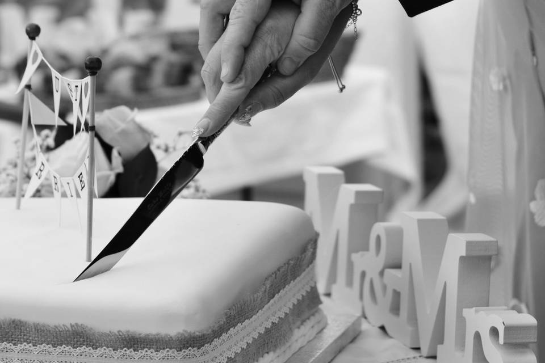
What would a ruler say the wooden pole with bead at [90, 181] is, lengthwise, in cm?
14.0
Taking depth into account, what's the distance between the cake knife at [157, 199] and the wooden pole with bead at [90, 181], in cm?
5.9
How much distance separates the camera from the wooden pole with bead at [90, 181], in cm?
78.5
